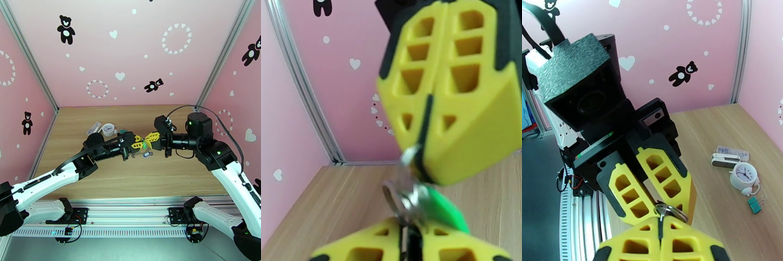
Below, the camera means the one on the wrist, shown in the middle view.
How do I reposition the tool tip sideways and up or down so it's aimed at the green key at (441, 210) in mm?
right by 7 mm, up by 19 mm
